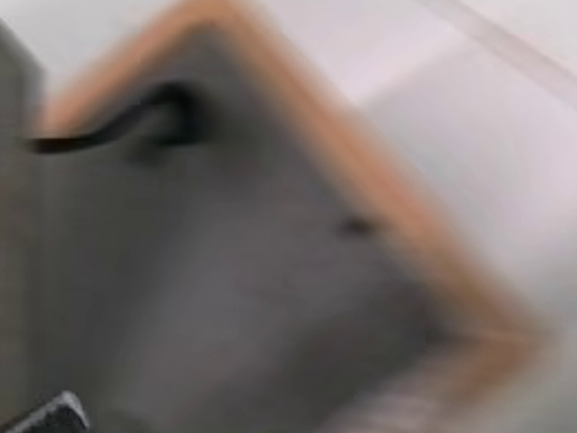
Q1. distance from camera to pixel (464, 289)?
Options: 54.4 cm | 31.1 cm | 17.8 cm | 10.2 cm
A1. 17.8 cm

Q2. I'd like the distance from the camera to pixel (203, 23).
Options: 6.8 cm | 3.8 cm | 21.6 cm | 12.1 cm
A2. 21.6 cm

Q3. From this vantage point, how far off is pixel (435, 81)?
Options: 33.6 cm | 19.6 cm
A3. 33.6 cm

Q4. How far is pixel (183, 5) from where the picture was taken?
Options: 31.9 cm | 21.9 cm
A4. 21.9 cm

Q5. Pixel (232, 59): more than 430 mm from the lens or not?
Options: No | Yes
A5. No

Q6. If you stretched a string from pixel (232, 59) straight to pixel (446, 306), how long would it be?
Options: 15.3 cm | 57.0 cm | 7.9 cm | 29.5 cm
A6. 7.9 cm

